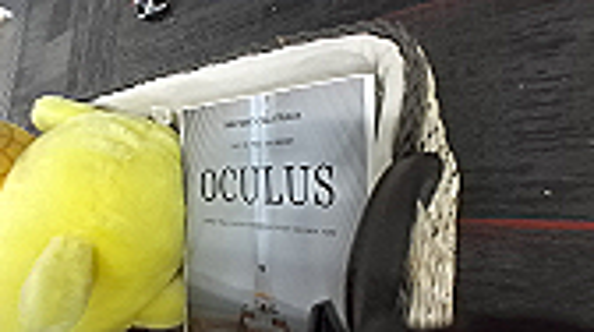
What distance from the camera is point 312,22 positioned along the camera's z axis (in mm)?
574

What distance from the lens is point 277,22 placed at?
0.620 metres

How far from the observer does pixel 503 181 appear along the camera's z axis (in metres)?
0.384

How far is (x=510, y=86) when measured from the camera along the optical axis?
0.395 meters

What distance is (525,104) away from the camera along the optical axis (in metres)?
0.385

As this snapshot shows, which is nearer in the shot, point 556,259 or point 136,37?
point 556,259

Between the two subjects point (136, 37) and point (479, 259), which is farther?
point (136, 37)

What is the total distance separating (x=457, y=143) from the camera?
418 millimetres

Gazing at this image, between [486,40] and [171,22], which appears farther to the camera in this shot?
[171,22]

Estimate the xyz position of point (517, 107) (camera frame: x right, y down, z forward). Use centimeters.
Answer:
(29.0, -7.7, 38.8)

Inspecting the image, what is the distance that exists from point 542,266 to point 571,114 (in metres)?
0.181

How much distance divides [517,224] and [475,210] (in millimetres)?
46

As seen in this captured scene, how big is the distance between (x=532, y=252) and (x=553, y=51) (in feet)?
0.811

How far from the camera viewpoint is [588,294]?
1.080ft

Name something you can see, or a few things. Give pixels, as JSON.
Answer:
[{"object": "printed case", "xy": [270, 196]}]

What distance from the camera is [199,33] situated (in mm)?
747

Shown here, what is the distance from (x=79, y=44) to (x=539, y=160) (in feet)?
4.416

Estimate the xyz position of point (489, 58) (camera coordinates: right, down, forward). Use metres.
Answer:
(0.270, -0.149, 0.412)
